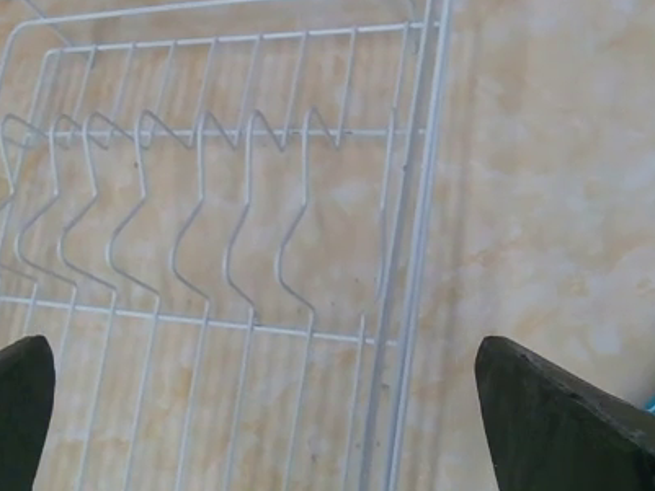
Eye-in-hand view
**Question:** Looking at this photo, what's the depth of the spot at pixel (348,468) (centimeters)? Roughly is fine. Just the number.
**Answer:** 35

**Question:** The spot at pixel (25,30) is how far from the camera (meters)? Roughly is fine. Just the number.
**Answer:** 0.52

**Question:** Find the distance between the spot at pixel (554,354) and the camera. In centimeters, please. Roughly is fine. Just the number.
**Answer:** 34

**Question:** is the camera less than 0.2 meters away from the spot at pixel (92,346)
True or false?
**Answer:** false

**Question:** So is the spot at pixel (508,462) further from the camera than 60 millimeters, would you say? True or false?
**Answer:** true

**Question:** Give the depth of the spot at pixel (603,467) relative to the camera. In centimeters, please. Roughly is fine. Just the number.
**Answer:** 9

